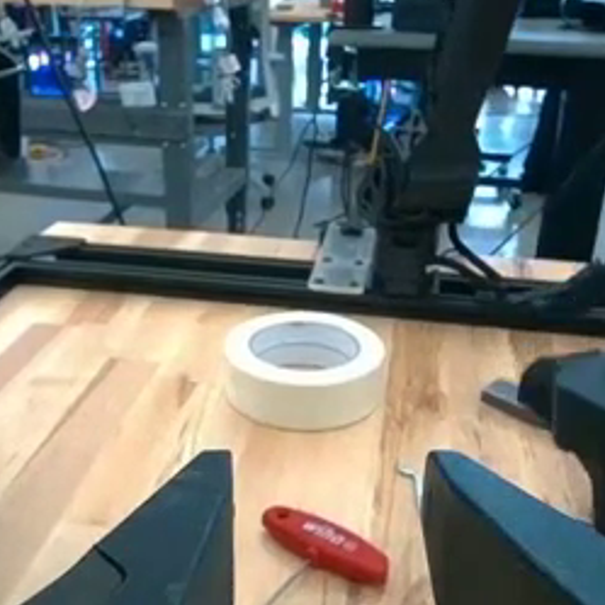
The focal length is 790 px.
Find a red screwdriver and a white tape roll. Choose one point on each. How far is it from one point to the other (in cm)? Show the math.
Red screwdriver: pixel (331, 550), depth ≈ 41.7 cm
White tape roll: pixel (273, 375), depth ≈ 53.7 cm
Gap across the image ≈ 9.5 cm
Depth gap = 53.7 - 41.7 = 12.0 cm
Straight-line distance = √(gap across the image² + depth gap²) = √(9.5² + 12.0²) = 15.3 cm
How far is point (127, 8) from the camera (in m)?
2.03
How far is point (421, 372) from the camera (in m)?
0.62
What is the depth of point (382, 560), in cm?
41.4
